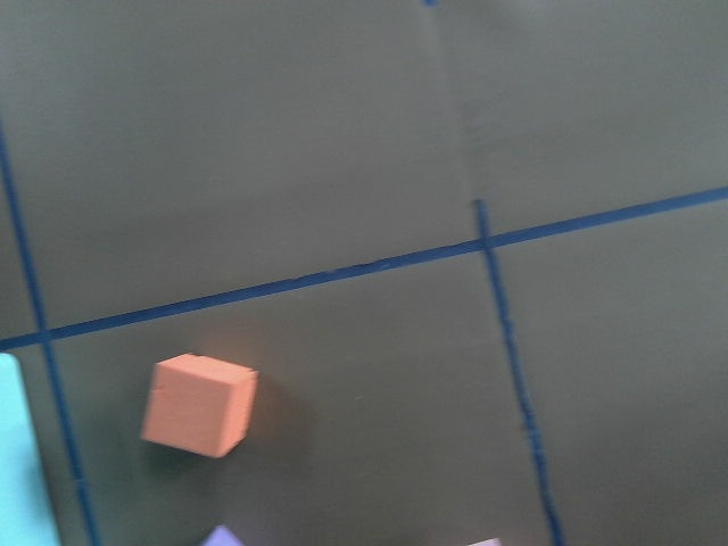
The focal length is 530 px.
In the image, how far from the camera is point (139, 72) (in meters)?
0.480

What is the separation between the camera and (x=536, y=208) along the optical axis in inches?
18.04

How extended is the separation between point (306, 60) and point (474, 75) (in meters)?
0.149

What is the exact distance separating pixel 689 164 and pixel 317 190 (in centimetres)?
32.2

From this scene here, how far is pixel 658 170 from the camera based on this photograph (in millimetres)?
454

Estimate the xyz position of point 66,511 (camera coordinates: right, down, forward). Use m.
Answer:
(-0.275, 0.217, 0.487)

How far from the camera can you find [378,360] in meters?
0.467

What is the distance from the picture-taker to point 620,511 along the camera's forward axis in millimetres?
460

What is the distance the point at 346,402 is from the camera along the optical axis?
469 millimetres

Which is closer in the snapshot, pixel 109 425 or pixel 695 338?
pixel 695 338

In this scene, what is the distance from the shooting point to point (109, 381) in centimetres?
48.3

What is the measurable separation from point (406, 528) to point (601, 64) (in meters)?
0.441

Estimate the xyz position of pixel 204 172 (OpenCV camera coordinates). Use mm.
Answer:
(-144, -93, 476)

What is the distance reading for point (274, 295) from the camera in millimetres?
473

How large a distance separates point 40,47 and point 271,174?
9.75 inches

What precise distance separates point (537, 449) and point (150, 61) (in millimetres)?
489

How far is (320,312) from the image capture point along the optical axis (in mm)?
470

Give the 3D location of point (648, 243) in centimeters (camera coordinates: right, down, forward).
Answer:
(24.5, -2.8, 45.5)

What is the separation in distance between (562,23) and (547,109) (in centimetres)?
7.7
